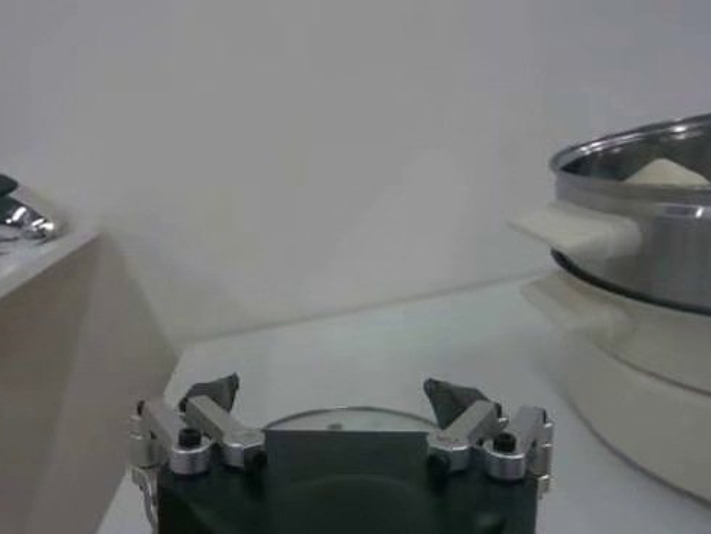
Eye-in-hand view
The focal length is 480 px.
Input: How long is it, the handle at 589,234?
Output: 79 mm.
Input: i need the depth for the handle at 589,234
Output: 293 mm.
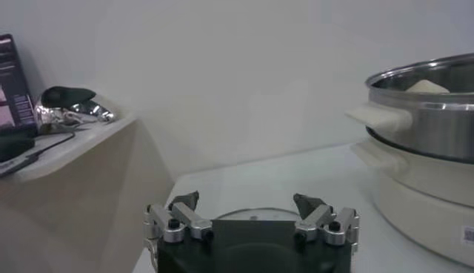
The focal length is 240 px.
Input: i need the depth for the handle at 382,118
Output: 293 mm.
